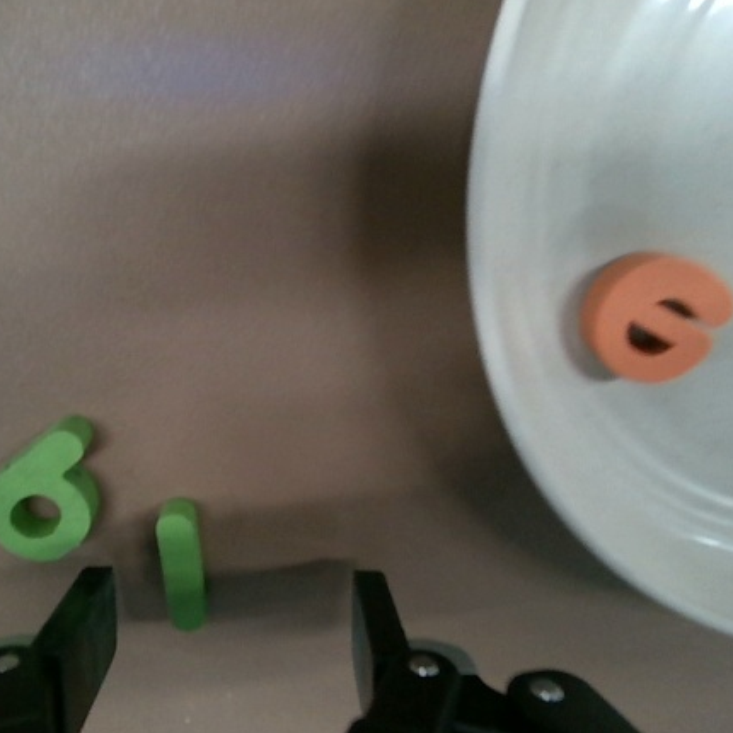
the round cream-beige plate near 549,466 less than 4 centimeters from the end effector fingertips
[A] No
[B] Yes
[A]
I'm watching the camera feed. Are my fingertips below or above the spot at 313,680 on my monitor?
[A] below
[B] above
[B]
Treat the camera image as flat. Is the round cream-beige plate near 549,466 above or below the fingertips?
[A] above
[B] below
[A]
